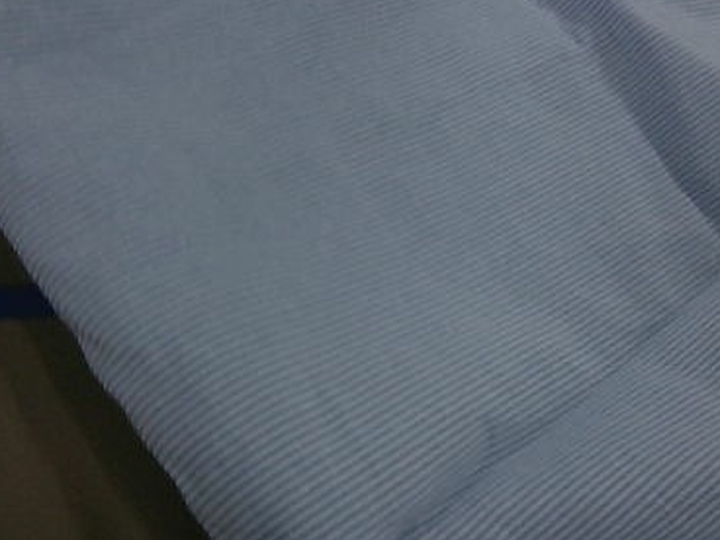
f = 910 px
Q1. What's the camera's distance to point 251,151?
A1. 26.7 cm.

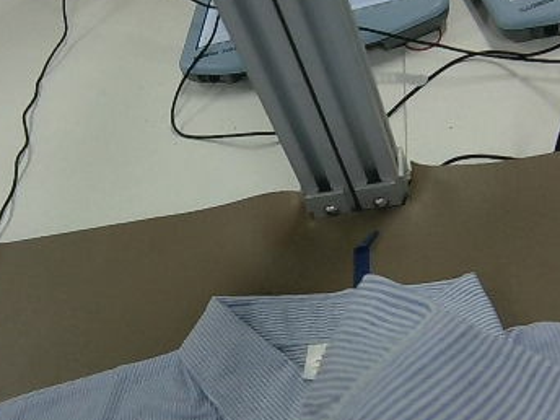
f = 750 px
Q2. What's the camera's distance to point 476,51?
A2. 72.3 cm.

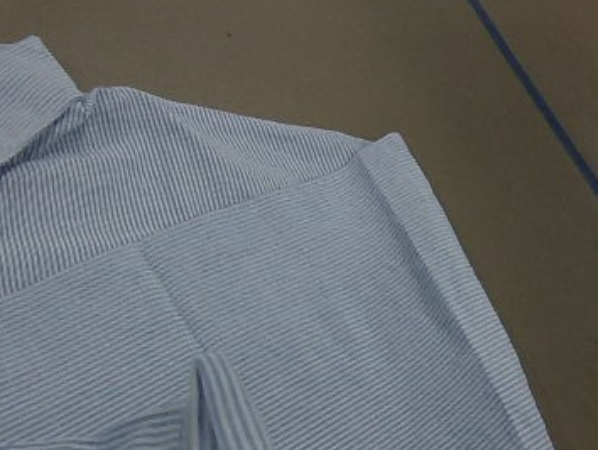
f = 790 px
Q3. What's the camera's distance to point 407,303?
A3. 39.4 cm.

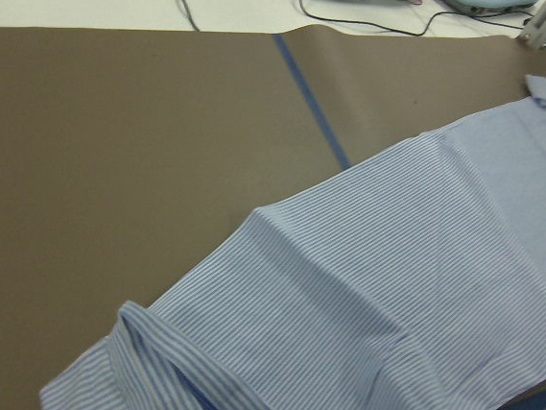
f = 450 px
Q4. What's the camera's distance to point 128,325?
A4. 21.9 cm.

